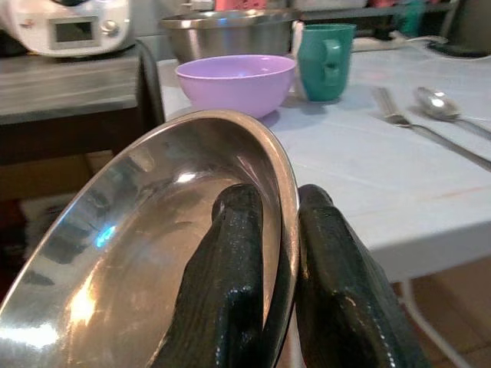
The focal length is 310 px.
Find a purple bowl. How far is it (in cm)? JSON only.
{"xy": [217, 83], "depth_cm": 32.1}
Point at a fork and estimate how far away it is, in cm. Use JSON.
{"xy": [393, 115], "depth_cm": 37.1}
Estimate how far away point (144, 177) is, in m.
0.183
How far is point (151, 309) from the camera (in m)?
0.146
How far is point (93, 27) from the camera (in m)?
0.779
